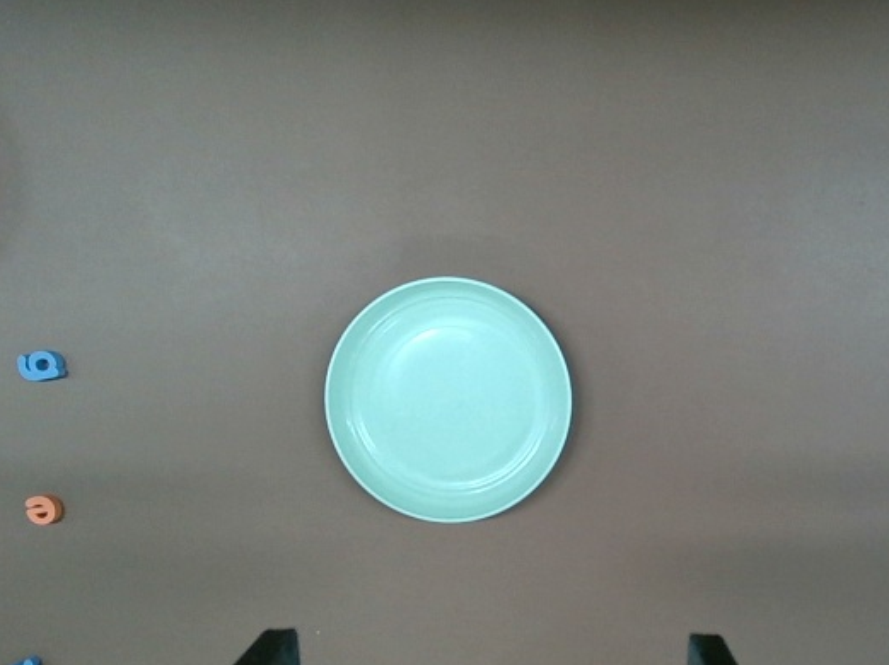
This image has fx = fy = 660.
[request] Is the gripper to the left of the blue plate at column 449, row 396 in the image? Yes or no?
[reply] No.
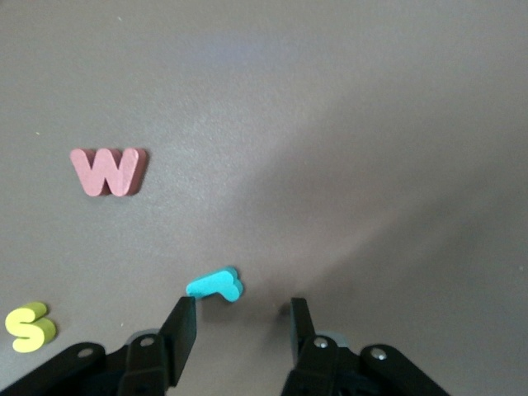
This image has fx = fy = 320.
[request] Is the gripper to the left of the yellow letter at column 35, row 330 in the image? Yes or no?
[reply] No.
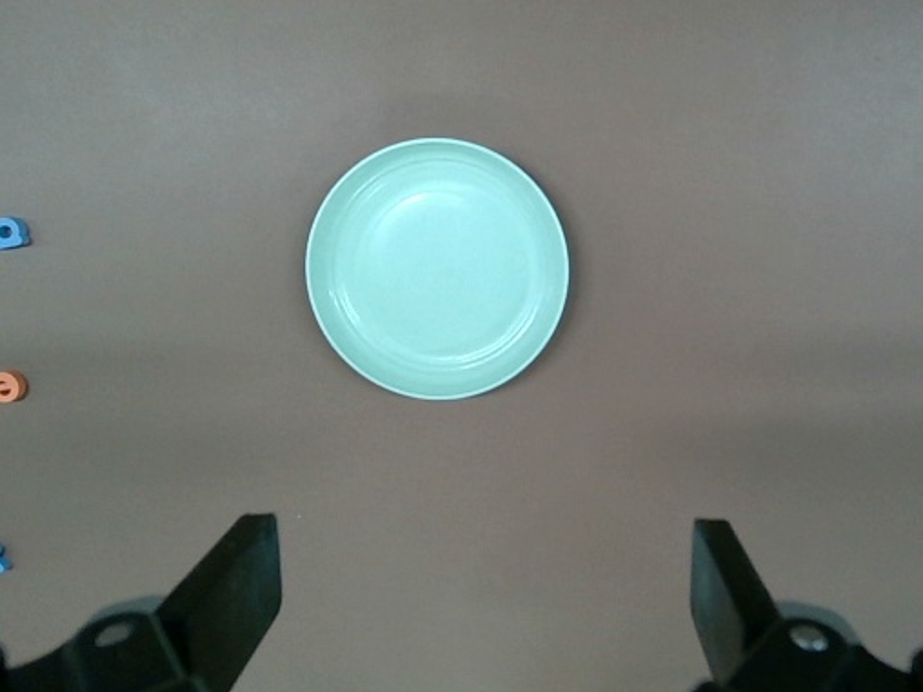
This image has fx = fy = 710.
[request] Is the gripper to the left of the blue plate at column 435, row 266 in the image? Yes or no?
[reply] No.
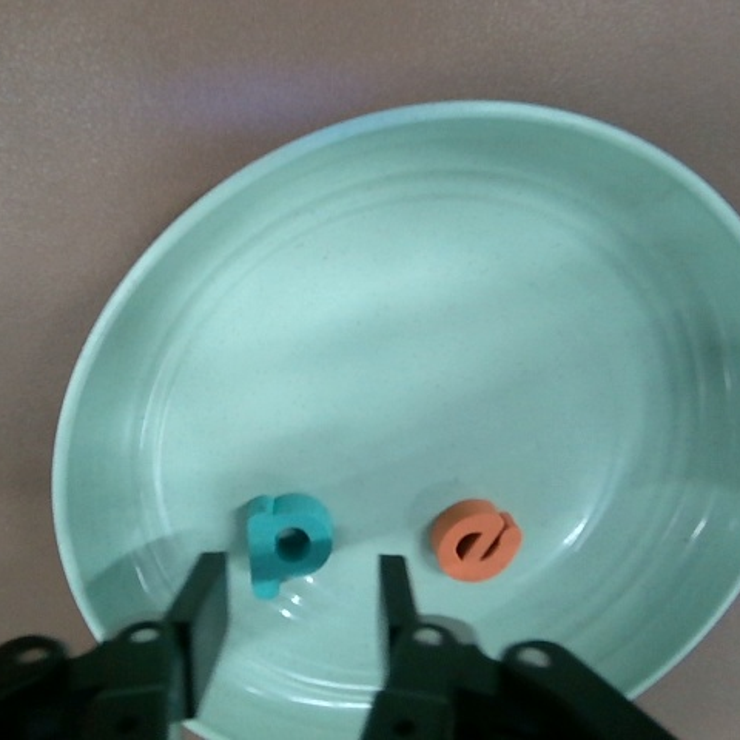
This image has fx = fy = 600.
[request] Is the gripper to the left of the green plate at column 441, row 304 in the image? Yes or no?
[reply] Yes.
